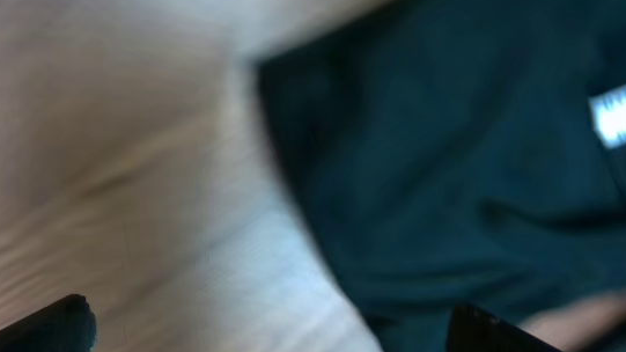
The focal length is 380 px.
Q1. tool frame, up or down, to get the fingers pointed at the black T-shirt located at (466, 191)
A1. Down

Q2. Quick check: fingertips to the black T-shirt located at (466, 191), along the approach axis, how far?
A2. About 0.15 m

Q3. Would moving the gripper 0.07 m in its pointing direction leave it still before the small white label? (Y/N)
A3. Y

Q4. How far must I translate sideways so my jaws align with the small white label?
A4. Right 0.23 m

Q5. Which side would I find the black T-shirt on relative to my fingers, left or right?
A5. Right

